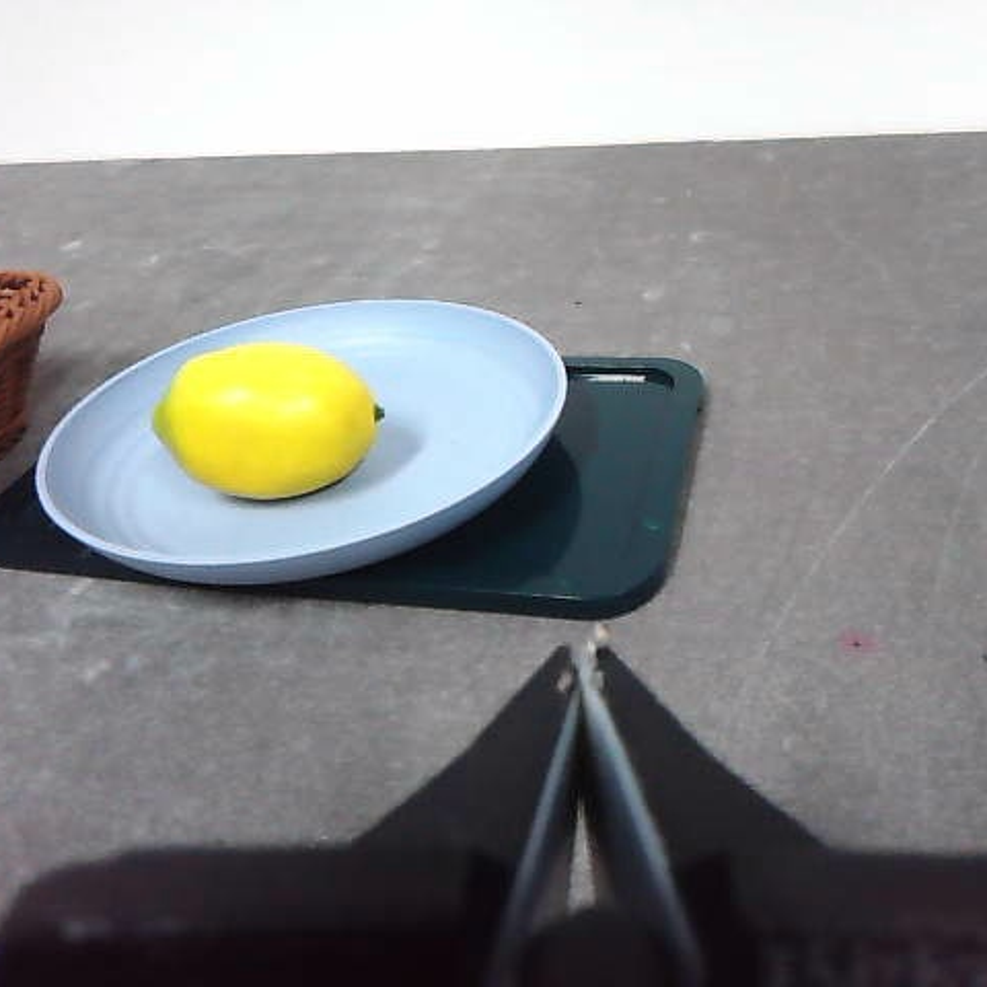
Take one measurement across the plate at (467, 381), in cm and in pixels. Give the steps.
Actual size ~ 18.7 cm
Edges: (40, 496), (564, 391)
Apparent size = sqrt((564 - 40)**2 + (496 - 391)**2) = 534 px
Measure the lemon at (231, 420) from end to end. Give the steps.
Actual size ~ 7.6 cm
Edges: (153, 420), (375, 420)
Apparent size = 375 - 153 = 222 px
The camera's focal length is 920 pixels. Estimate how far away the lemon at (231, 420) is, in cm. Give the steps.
Distance = focal length * actual size / apparent size = 920 * 7.6 / 222 = 31.5 cm
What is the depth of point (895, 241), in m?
0.516
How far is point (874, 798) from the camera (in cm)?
23.6
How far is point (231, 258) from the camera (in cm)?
58.7
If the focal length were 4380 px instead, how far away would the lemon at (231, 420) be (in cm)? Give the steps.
Distance = focal length * actual size / apparent size = 4380 * 7.6 / 222 = 149.9 cm
